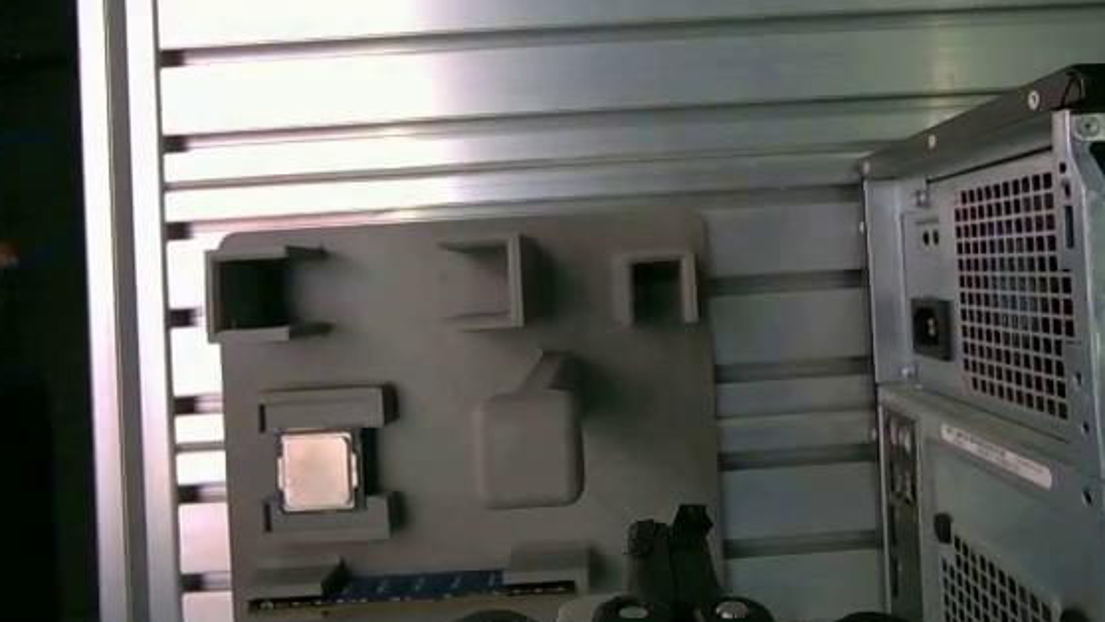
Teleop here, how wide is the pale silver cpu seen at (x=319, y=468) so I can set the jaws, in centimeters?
Approximately 3 centimeters

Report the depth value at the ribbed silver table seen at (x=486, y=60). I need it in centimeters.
Approximately 36 centimeters

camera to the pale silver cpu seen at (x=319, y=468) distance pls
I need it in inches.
Approximately 13 inches

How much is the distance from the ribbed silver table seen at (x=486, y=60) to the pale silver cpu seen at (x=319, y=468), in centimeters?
Approximately 20 centimeters

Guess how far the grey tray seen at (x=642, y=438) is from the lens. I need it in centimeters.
Approximately 35 centimeters

